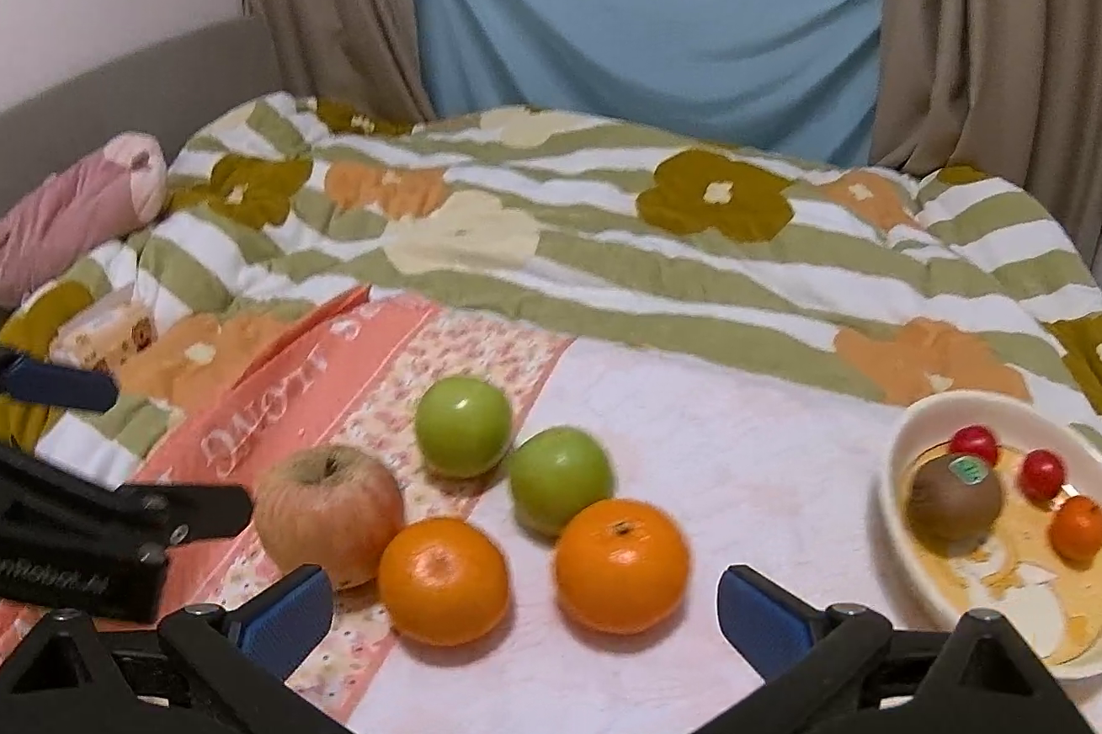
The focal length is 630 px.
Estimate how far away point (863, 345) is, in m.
0.69
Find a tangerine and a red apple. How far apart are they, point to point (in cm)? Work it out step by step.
Tangerine: pixel (620, 556), depth ~ 25.2 cm
Red apple: pixel (331, 507), depth ~ 26.4 cm
Difference across the image ~ 12.5 cm
Depth difference = 26.4 - 25.2 = 1.2 cm
Distance = sqrt(difference across the image**2 + depth difference**2) = sqrt(12.5**2 + 1.2**2) = 12.6 cm
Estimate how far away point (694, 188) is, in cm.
94.7
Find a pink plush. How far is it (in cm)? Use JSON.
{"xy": [106, 195], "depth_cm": 81.8}
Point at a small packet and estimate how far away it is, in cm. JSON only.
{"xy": [115, 328], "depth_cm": 72.0}
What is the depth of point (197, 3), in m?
1.16
